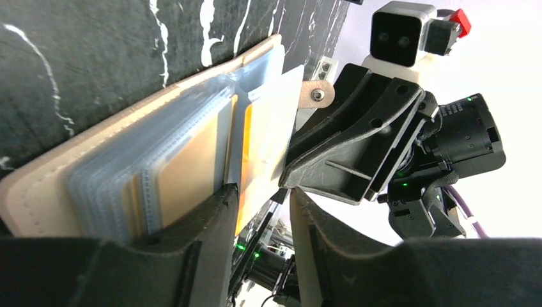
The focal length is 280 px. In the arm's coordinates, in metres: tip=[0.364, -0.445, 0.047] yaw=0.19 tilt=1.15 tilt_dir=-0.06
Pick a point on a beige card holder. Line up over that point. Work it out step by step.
Beige card holder: pixel (36, 210)
Spot straight below the gripper: (247, 182)
Gap right in the picture ≈ -0.052 m
Gap up in the picture ≈ 0.085 m (measured parallel to the ground, though from here the point appears below the landing spot)
Picture right, in the arm's axes = (cos(yaw), sin(yaw)) = (cos(0.19), sin(0.19)) = (0.982, 0.189)
Picture up, in the arm's axes = (-sin(yaw), cos(yaw)) = (-0.189, 0.982)
Move = gap right × picture right + gap up × picture up = -0.052 × (0.982, 0.189) + 0.085 × (-0.189, 0.982) = (-0.067, 0.074) m
New position = tip + move = (0.364, -0.445) + (-0.067, 0.074) = (0.297, -0.371) m
Distance to move = √((-0.067)² + 0.074²) = 0.100 m
Lined up to begin with (within 0.02 m)? 0.100 ≥ 0.02, so no
